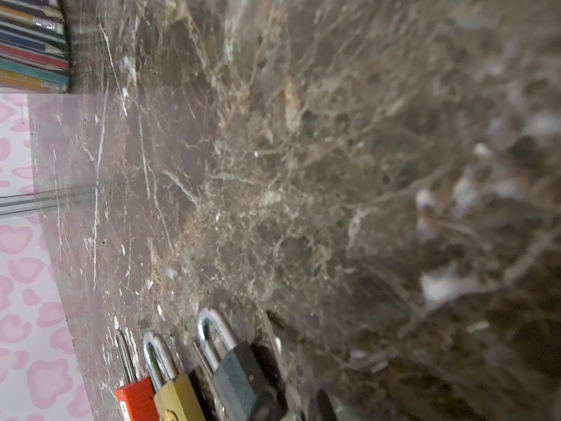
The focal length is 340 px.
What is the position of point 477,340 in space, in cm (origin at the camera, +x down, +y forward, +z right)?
(2.4, 6.4, 3.8)

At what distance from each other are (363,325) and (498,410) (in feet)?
0.105

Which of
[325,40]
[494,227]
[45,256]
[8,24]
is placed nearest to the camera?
[494,227]

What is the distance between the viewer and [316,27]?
8.1 cm

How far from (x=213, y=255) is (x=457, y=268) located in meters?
0.101

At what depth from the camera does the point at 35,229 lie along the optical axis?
820 millimetres

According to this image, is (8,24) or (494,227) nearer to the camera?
(494,227)

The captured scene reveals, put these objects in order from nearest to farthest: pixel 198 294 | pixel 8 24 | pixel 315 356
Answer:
1. pixel 315 356
2. pixel 198 294
3. pixel 8 24

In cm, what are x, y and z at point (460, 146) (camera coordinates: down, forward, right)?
(-1.1, 6.1, 3.3)

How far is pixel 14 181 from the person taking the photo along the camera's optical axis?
0.750 meters

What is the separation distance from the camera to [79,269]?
445mm

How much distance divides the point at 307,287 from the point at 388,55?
0.062 meters

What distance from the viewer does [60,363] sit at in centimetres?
73.7

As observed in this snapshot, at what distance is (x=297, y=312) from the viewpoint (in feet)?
0.349

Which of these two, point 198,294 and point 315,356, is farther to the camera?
point 198,294

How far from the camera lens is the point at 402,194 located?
0.071 meters

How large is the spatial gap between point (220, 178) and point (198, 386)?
12.2cm

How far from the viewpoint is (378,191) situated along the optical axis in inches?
2.98

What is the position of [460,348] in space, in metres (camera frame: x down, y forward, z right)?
(0.026, 0.067, 0.037)

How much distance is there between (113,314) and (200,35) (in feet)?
0.955

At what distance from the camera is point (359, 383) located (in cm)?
9.0

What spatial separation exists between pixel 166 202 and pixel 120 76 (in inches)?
3.00

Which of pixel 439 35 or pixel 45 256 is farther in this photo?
pixel 45 256
